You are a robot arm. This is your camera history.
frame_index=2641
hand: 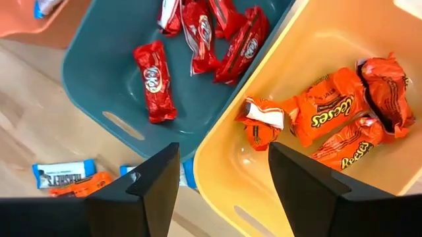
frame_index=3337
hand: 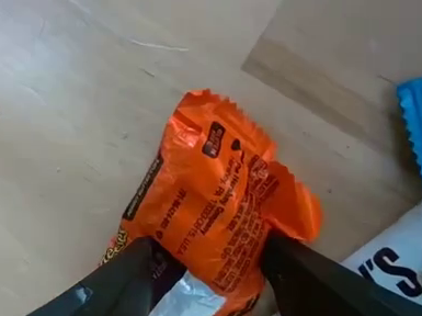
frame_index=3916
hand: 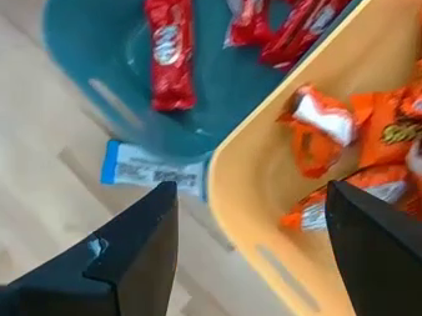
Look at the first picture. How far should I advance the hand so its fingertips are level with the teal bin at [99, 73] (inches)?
Around 4.8 in forward.
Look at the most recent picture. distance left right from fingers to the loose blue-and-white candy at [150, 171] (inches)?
For the loose blue-and-white candy at [150, 171]: 2.5 in to the left.
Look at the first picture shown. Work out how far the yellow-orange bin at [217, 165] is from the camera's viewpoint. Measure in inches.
Its depth is about 7.7 in.
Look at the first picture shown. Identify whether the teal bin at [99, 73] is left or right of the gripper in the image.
For the teal bin at [99, 73], it's left.
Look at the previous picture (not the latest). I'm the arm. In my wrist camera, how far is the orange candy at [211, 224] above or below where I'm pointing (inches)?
Moving 0.6 in up aligns it.
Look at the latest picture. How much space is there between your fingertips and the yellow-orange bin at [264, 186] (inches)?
Approximately 6.5 in.
